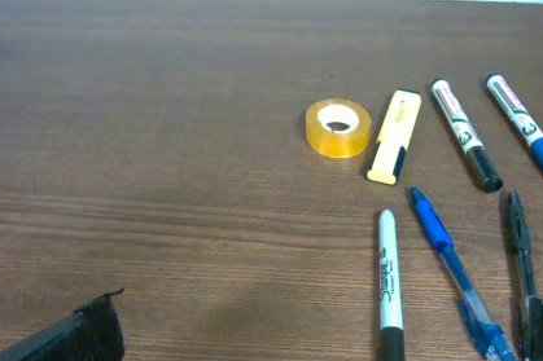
> A gripper starting at the camera moves straight at a fixed speed. Which of the yellow tape roll located at (338, 123) or the blue pen located at (489, 338) takes less time to reach?
the blue pen
> If this photo were rotated a quarter turn clockwise, which part would the yellow highlighter located at (402, 113) end up in, bottom or top?
bottom
> If the wrist camera were aimed at the blue pen located at (489, 338), which way should it pan to aim at the yellow highlighter located at (402, 113), right or left?
left
> Wiping the photo from its left edge toward its right edge, which gets reached sooner, the yellow tape roll located at (338, 123) or the blue pen located at (489, 338)?
the yellow tape roll
> Suppose both were swapped for identical balls at the same spots. Which ball would appear tinier, the yellow tape roll located at (338, 123) or the blue pen located at (489, 338)?
the yellow tape roll
> If a level laser beam moves downward across the image from its top, which of the blue pen located at (489, 338) or the yellow highlighter located at (402, 113) does it cross first?
the yellow highlighter
